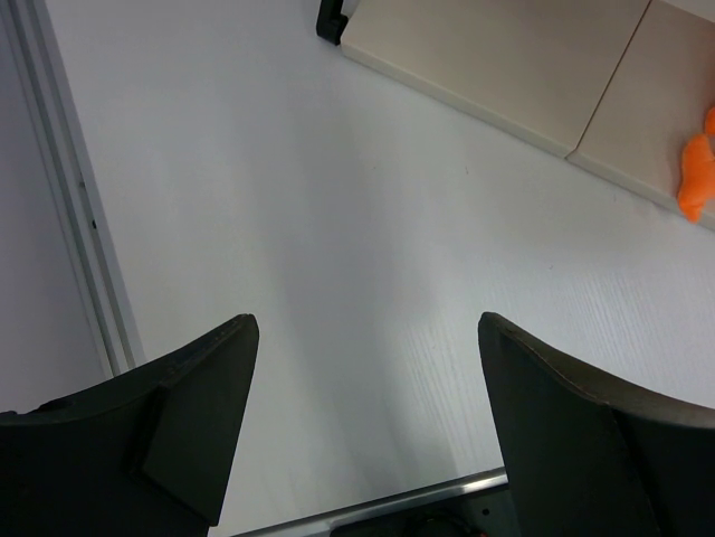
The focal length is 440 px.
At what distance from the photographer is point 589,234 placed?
39.9cm

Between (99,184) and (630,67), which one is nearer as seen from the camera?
(630,67)

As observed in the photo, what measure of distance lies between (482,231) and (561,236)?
0.073 metres

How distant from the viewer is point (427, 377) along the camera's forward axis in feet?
1.341

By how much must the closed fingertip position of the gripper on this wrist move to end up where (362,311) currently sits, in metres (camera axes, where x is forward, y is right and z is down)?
(0.264, -0.002, 0.021)

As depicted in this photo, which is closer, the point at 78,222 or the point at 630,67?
the point at 630,67

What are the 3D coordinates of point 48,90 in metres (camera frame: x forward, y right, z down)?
(0.445, -0.324, -0.184)

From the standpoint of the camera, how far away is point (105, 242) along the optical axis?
0.435m

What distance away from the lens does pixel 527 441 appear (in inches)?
4.03

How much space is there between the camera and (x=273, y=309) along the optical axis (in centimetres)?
41.9

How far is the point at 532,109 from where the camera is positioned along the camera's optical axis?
0.382 metres

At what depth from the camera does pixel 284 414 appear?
418mm

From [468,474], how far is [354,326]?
17.5 cm

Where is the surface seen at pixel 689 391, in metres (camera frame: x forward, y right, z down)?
(0.393, 0.297, 0.111)

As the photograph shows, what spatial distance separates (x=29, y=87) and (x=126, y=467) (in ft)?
1.772

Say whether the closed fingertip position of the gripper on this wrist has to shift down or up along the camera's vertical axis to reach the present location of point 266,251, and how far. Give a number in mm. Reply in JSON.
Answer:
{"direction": "up", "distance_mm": 36}

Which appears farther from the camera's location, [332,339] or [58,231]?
[58,231]

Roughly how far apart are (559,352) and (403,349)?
0.311 m

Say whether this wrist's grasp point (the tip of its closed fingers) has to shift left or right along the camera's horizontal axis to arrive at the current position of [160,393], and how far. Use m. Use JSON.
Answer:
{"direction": "left", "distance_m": 0.040}

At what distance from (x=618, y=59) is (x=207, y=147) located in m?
0.382

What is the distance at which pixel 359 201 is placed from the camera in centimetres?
41.3

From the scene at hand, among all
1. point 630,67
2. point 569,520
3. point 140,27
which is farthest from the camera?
point 140,27

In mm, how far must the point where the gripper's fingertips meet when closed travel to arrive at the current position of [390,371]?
274

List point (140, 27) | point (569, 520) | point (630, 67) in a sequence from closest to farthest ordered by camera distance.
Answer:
point (569, 520), point (630, 67), point (140, 27)

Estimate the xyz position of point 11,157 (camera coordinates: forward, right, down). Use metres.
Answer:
(0.423, -0.344, -0.110)

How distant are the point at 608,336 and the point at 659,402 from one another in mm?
369

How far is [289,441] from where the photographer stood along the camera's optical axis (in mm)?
417
